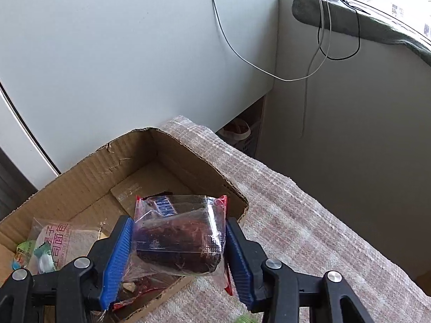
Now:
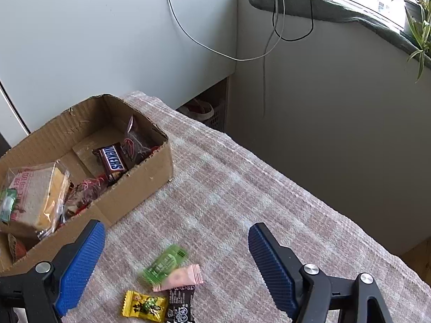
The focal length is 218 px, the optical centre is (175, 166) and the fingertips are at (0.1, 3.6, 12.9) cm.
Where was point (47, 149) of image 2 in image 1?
[80, 193]
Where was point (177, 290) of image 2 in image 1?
out of view
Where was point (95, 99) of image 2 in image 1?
[139, 132]
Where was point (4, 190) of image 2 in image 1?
[30, 240]
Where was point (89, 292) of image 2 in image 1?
out of view
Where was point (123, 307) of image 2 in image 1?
out of view
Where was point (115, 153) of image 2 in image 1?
[172, 207]
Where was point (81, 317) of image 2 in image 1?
out of view
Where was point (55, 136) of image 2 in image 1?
[90, 177]
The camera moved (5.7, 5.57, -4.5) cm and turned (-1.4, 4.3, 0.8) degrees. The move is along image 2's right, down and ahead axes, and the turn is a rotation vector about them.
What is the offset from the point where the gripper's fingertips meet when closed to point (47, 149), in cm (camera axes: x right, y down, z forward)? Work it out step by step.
Same point in image 1: (80, 193)
Lens distortion: too large to triangulate
Depth ≈ 29.3 cm
Right of the camera ≈ -19.5 cm
Down from the camera ≈ -2.6 cm
From the fingertips = (right, down, depth) - fingertips = (-19.5, -2.6, 29.3) - (0.1, 3.6, 12.9) = (-19.6, -6.2, 16.4) cm
Would closing now pinch that exact spot? no
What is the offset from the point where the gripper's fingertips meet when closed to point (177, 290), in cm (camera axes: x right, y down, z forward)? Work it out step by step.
Same point in image 1: out of view, so can't triangulate
Depth ≈ 18.5 cm
Right of the camera ≈ 0.2 cm
Down from the camera ≈ 11.8 cm
From the fingertips = (right, down, depth) - fingertips = (0.2, 11.8, 18.5) - (0.1, 3.6, 12.9) = (0.1, 8.2, 5.6) cm
Would closing now pinch that exact spot? no
